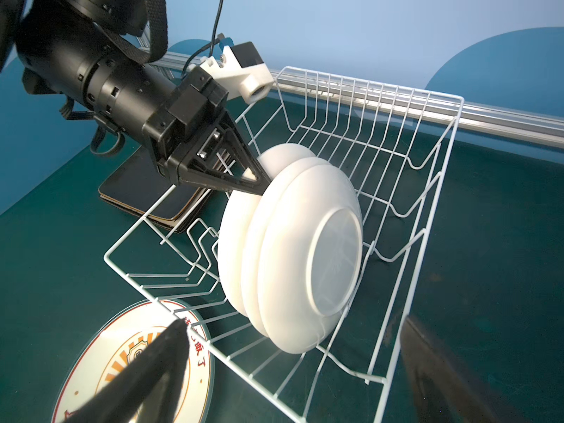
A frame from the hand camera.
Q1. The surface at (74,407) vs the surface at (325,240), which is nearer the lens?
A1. The surface at (325,240)

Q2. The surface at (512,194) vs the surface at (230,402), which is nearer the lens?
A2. The surface at (230,402)

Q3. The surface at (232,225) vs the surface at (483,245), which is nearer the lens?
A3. The surface at (232,225)

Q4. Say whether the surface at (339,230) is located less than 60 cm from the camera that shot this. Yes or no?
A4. Yes

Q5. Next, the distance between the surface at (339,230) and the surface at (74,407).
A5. 39.0 cm

